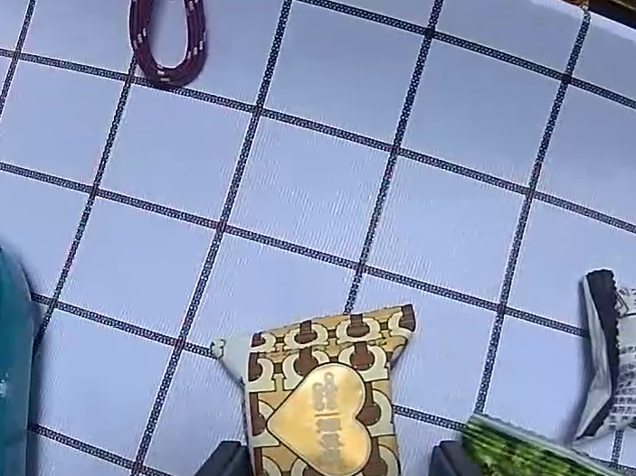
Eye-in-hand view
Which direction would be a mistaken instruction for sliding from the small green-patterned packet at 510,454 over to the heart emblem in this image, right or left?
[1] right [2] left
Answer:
[1] right
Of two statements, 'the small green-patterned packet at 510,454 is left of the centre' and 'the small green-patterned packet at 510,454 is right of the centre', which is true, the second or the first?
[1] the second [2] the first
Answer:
[1] the second
